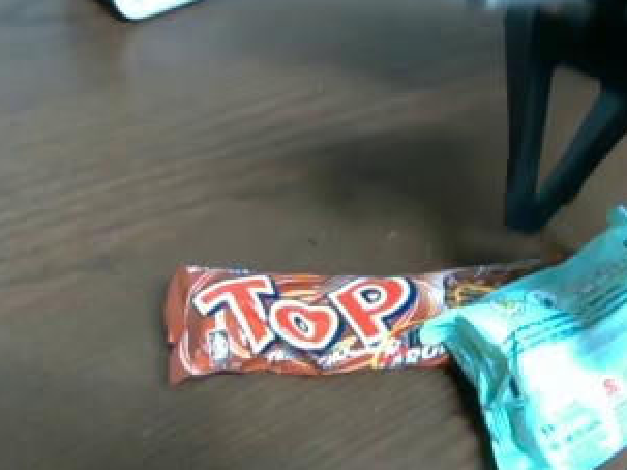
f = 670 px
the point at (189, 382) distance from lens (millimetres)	256
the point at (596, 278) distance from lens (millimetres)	258
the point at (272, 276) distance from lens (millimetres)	269
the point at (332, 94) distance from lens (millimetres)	400
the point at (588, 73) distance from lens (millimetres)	240
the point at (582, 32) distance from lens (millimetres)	231
